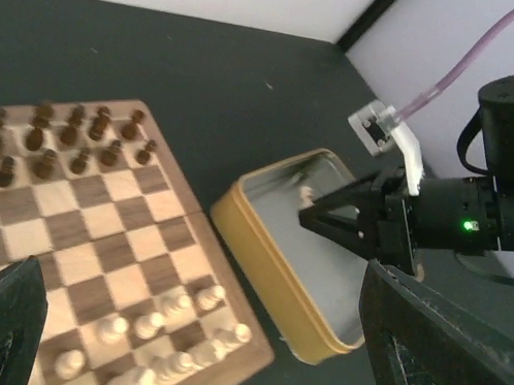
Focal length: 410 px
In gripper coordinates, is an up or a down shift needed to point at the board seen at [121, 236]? Down.
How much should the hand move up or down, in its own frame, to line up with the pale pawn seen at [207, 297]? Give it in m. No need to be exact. 0.18 m down.
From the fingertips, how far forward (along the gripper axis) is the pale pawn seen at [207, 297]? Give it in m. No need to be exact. 0.17 m.
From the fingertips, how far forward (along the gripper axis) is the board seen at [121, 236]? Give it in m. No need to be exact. 0.20 m.
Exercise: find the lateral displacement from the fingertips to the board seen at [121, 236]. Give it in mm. 70 mm left.
